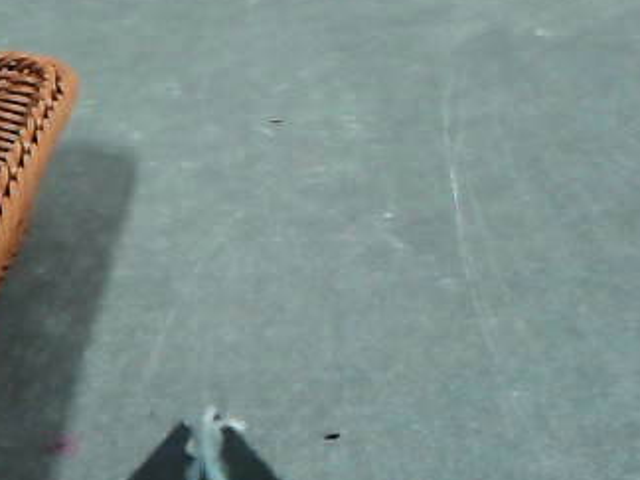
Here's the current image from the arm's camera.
Find the distance between the spot at (97, 166) and the camera.
A) 23.0 cm
B) 43.7 cm
B)
Can you measure the spot at (601, 113) to the spot at (99, 360)?
A) 14.6 cm
B) 31.3 cm
C) 21.4 cm
D) 10.0 cm
B)
Tell me the distance from the viewpoint to the spot at (561, 360).
A) 8.1 cm
B) 16.2 cm
C) 32.5 cm
D) 65.3 cm
C)
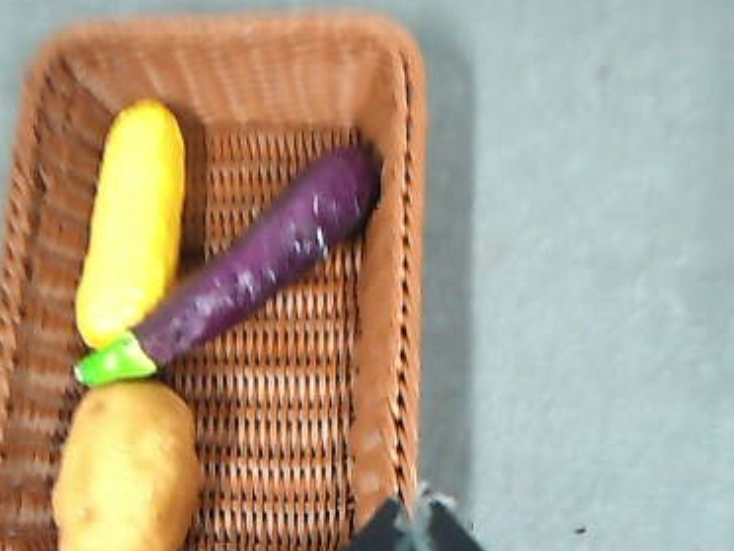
Find the distance between the spot at (598, 526) and the camera.
A) 41.3 cm
B) 21.3 cm
A)
Can you measure the corn cob at (133, 249) to the basket at (403, 232)?
A) 24.1 cm
B) 12.9 cm
B)
Tell me the distance from the viewpoint to the basket at (403, 232).
A) 25.1 cm
B) 40.3 cm
B)
